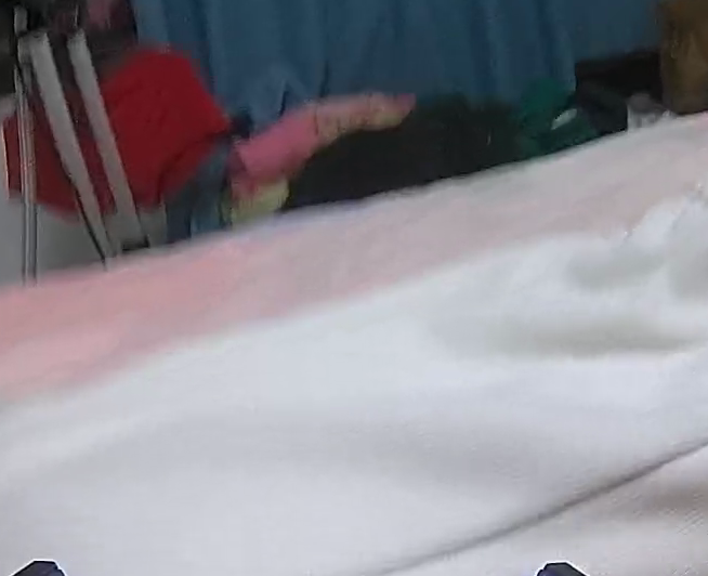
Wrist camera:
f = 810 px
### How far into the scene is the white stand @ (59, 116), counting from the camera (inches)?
~48 inches

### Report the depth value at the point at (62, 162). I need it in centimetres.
~135 centimetres

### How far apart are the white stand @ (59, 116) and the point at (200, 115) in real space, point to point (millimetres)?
~308 millimetres

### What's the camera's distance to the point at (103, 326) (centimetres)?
~62 centimetres

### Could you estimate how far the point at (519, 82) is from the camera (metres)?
~1.84 metres

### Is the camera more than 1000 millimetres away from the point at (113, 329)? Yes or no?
no

